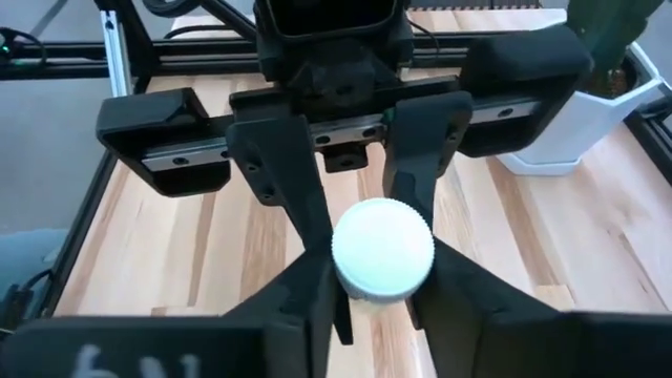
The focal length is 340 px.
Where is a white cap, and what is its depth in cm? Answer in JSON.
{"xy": [381, 239], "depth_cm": 8.6}
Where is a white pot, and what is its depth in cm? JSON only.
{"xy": [591, 114], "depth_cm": 35.1}
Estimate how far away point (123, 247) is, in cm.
36.8
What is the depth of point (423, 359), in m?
0.317
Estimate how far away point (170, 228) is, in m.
0.383
